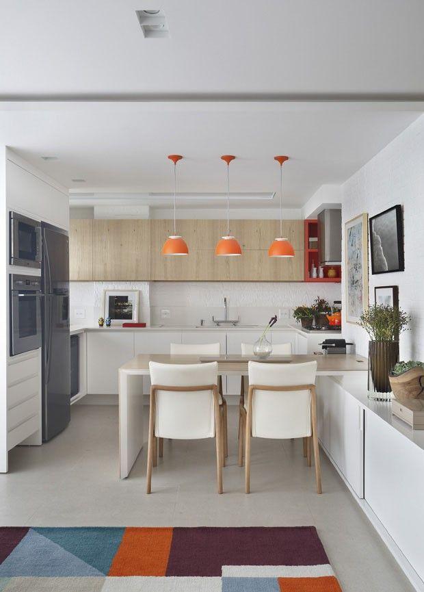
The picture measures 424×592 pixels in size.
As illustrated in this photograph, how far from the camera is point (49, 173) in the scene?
5141 millimetres

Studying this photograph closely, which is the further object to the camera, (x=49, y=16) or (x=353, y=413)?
(x=353, y=413)

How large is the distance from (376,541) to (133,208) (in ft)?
17.9

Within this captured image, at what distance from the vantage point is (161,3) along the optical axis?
2287 millimetres

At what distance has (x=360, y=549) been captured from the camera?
285 centimetres

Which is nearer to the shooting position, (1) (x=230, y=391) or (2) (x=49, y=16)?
(2) (x=49, y=16)

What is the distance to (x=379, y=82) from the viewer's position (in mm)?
3137

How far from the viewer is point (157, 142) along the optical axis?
4.15 m

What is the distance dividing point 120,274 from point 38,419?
269 centimetres

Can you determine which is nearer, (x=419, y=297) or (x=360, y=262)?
(x=419, y=297)

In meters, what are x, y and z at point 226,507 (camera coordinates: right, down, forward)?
(0.10, 1.41, 3.45)

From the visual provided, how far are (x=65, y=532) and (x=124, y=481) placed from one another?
915 mm

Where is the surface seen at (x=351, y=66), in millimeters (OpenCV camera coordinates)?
(780, -1288, 2906)

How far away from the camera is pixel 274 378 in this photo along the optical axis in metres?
3.70

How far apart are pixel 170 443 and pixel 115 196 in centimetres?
319

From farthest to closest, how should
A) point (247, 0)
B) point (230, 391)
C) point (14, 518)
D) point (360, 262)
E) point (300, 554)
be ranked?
point (230, 391) > point (360, 262) > point (14, 518) > point (300, 554) > point (247, 0)

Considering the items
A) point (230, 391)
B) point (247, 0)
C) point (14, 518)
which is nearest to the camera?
point (247, 0)

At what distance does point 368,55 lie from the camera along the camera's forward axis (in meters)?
2.77

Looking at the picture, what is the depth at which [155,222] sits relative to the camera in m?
7.22

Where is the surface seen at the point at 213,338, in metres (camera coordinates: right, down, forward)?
(0.01, 0.56, 6.87)

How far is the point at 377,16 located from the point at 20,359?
3635 millimetres

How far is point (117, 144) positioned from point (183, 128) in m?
0.68

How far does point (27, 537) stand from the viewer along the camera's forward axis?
3.00 m
